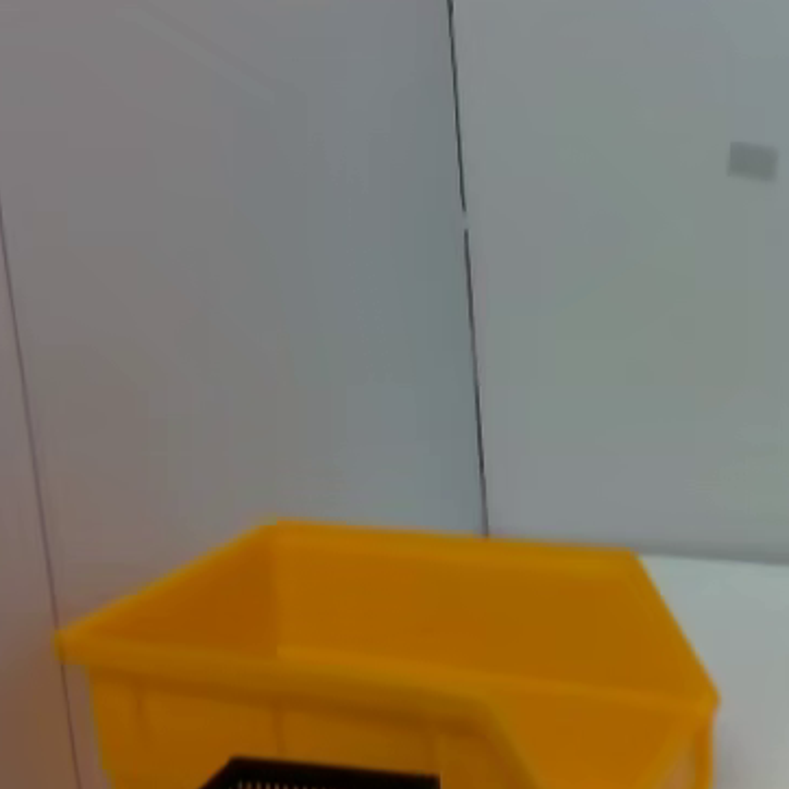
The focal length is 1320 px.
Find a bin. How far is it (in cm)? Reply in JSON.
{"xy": [406, 657], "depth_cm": 59.3}
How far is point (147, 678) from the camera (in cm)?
49.0
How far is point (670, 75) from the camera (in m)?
0.832
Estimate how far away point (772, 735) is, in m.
0.644
